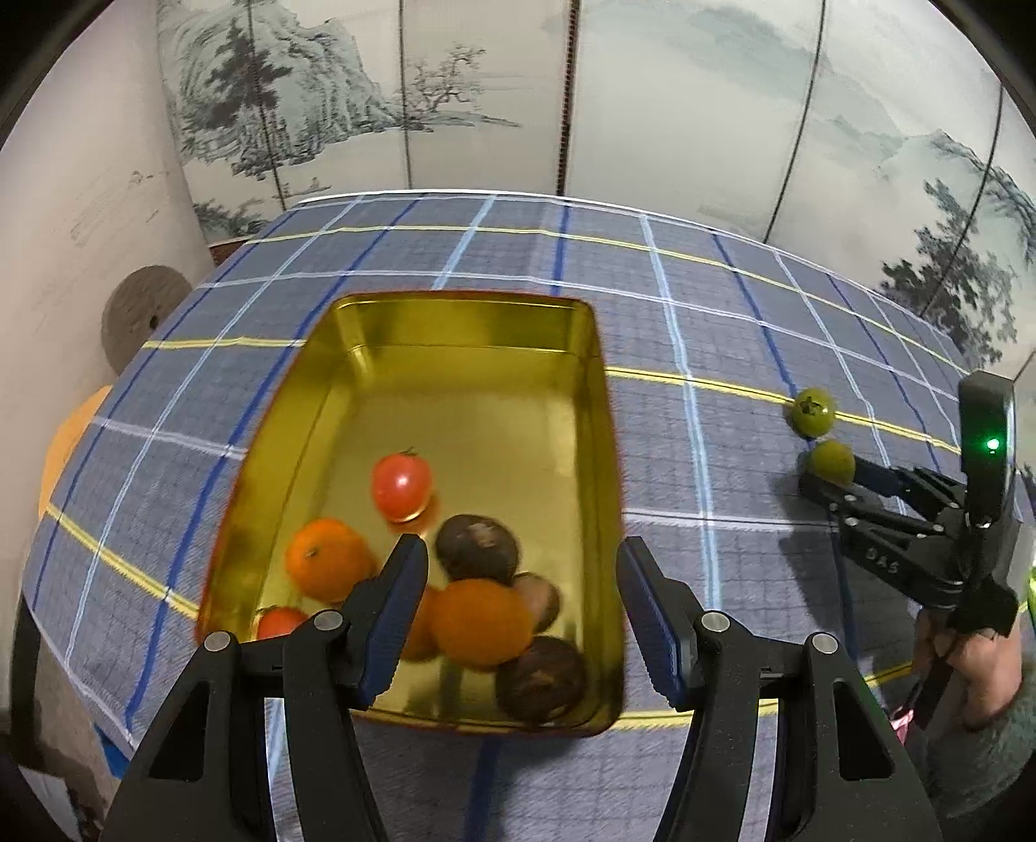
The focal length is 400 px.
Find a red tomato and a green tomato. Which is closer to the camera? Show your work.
Red tomato: at (401, 486), depth ≈ 18.4 cm
Green tomato: at (812, 410), depth ≈ 22.8 cm
Compare the depths: 18.4 < 22.8
Closer to the camera: red tomato
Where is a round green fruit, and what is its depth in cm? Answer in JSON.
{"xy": [832, 460], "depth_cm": 20.0}
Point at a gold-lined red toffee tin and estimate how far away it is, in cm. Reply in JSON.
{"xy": [466, 324], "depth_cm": 26.3}
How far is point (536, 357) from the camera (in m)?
0.277
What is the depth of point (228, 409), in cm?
24.3
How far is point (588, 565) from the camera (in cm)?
19.0
